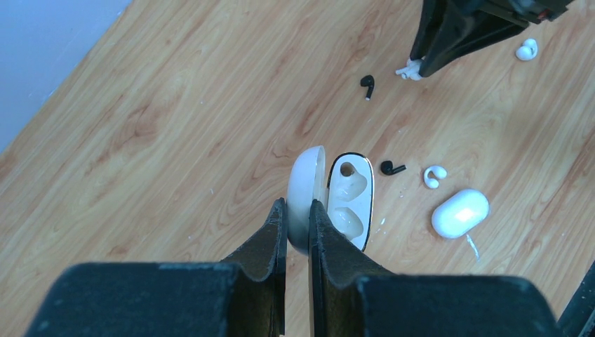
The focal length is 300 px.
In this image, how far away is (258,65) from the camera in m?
0.422

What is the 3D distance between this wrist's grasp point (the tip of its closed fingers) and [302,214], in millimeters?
17

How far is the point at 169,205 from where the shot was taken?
397 millimetres

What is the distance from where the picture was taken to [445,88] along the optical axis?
0.390 m

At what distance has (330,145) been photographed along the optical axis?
0.391m

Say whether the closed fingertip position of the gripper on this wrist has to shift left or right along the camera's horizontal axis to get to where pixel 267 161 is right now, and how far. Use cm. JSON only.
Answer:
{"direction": "left", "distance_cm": 4.4}

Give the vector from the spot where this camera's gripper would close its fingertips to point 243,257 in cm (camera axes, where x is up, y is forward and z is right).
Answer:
(-0.6, -6.8, -1.4)

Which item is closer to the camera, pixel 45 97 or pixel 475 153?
pixel 475 153

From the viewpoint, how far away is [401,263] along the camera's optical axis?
1.166ft

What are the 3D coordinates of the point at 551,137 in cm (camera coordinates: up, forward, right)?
(4.1, 36.5, 30.2)

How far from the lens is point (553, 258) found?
0.340m

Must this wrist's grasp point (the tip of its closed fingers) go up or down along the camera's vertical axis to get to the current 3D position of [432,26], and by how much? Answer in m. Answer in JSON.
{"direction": "up", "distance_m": 0.124}

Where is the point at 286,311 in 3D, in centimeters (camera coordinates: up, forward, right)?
(-16.6, 35.9, -1.9)

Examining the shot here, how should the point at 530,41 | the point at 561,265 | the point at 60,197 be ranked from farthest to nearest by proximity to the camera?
the point at 60,197, the point at 530,41, the point at 561,265

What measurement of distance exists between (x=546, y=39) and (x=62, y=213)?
0.684 m

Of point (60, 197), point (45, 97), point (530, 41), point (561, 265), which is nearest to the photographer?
point (561, 265)

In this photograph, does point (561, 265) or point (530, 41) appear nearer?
point (561, 265)

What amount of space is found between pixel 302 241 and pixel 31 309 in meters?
0.461

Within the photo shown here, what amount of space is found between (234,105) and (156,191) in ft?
0.506

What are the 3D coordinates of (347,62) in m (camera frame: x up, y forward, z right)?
(0.147, 0.410, 0.061)

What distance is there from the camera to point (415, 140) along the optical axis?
0.381 m

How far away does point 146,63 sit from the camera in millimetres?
441

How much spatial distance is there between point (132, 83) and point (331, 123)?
294 millimetres

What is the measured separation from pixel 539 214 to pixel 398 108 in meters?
0.206

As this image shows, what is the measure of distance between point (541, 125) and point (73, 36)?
0.638 metres

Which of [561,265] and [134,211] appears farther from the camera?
[134,211]

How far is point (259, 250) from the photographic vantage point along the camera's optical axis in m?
0.086
